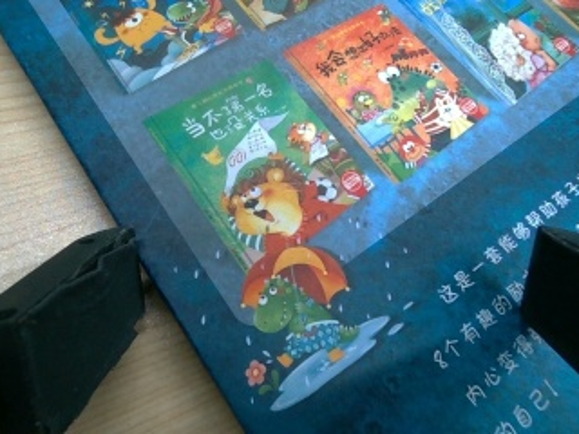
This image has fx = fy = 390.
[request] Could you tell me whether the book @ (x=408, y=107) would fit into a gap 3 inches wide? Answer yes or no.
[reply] yes
